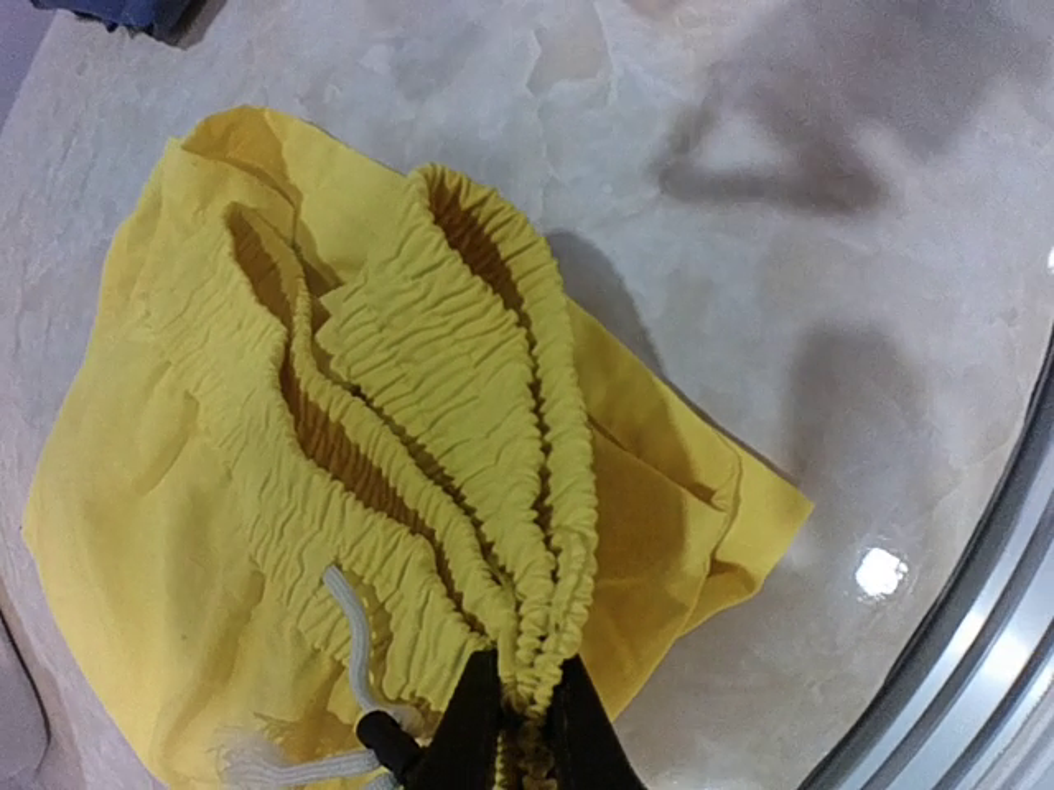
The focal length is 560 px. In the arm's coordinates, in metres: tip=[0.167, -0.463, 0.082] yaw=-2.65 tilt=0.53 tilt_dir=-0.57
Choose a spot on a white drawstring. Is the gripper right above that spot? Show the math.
White drawstring: at (254, 766)
Spot straight below the gripper: (524, 676)
Gap right in the picture ≈ -0.109 m
Gap up in the picture ≈ -0.081 m
Picture right, in the arm's axes = (cos(yaw), sin(yaw)) = (cos(-2.65), sin(-2.65)) = (-0.882, -0.472)
Picture up, in the arm's axes = (-sin(yaw), cos(yaw)) = (0.472, -0.882)
Move = gap right * picture right + gap up * picture up = -0.109 * (-0.882, -0.472) + (-0.081) * (0.472, -0.882) = (0.058, 0.123) m
Goal = tip + move = (0.167, -0.463) + (0.058, 0.123) = (0.225, -0.340) m
Length of the move = sqrt(0.058^2 + 0.123^2) = 0.136 m
Lined up (within 0.02 m)? 0.136 >= 0.02, so no
